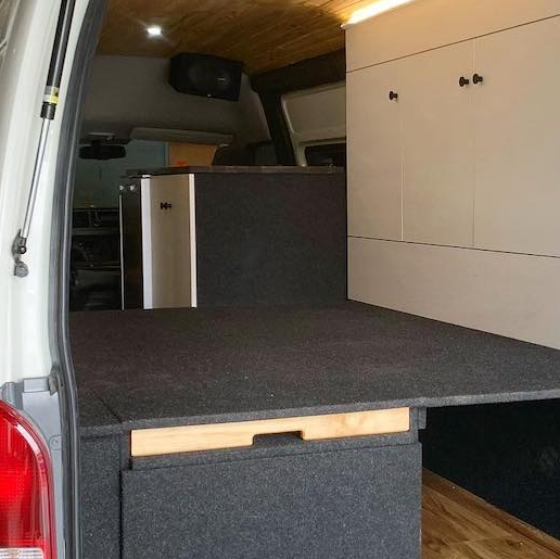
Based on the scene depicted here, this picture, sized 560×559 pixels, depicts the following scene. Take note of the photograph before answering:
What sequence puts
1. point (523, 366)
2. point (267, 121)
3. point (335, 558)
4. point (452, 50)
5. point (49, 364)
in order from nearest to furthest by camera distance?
point (49, 364) < point (335, 558) < point (523, 366) < point (452, 50) < point (267, 121)

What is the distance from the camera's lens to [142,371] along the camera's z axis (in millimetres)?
2449

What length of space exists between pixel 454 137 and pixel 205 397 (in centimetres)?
164

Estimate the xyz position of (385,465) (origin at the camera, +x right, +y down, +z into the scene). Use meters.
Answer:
(0.20, 0.35, 1.87)

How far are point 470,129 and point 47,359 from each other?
2.07 meters

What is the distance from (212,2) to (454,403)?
2551mm

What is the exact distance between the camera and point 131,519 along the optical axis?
1746mm

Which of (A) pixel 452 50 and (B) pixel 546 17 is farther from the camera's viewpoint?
(A) pixel 452 50

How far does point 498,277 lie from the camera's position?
2.99 m

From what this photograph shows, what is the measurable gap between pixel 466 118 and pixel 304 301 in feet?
4.79

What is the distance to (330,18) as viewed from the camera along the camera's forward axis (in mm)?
4146

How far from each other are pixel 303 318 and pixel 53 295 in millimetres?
2268

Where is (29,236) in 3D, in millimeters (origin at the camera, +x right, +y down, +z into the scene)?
(-335, -58, 1393)

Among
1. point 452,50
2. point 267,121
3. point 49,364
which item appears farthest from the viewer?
point 267,121

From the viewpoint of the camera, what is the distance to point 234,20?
14.4ft

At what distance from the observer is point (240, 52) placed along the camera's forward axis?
5.12 metres

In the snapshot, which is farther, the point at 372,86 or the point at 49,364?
the point at 372,86

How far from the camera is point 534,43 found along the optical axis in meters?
2.80

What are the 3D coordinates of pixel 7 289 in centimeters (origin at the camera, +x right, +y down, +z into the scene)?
(-36, 1, 139)

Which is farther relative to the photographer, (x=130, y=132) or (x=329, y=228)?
(x=130, y=132)

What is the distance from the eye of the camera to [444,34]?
3.33m

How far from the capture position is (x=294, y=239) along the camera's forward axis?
174 inches

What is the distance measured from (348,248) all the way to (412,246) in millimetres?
712
